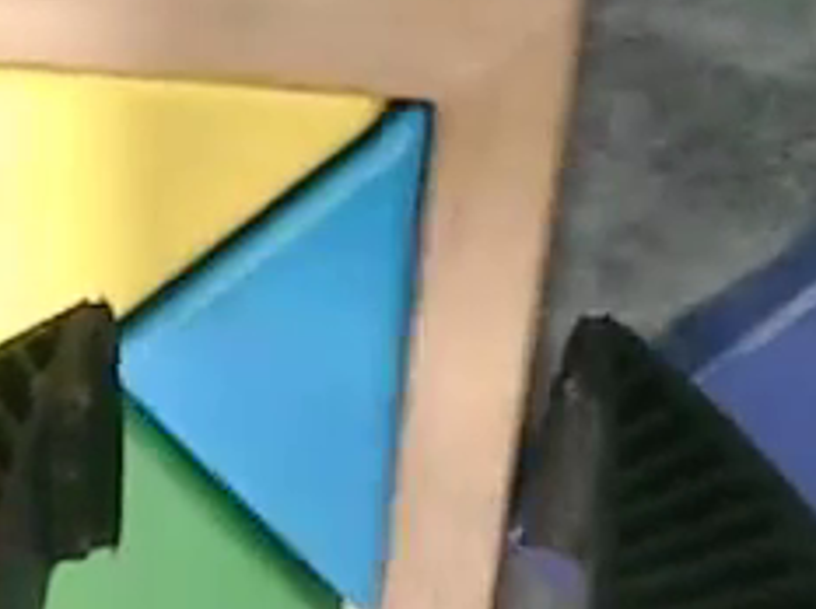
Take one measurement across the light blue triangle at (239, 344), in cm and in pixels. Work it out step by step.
Real size: about 2.3 cm
Edge pixels: (128, 333), (403, 361)
Apparent size = sqrt((403 - 128)^2 + (361 - 333)^2) = 276 px
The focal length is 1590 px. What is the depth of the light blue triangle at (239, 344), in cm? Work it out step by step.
Depth = focal length * real size / apparent size = 1590 * 2.3 / 276 = 13.2 cm
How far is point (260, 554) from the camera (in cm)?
14.0
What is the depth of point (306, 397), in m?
0.134
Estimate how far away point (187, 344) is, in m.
0.133
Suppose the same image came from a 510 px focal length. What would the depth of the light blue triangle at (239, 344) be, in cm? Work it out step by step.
Depth = focal length * real size / apparent size = 510 * 2.3 / 276 = 4.2 cm
